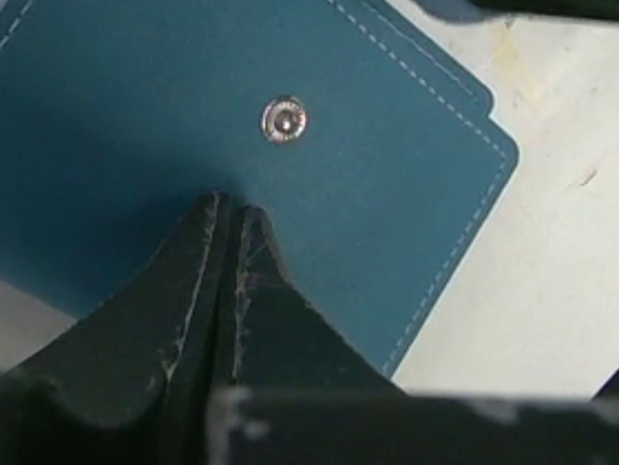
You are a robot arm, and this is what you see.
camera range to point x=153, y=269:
110 mm
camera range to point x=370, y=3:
154 mm
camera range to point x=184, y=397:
73 mm
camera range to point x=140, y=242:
146 mm
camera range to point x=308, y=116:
153 mm
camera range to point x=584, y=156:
217 mm
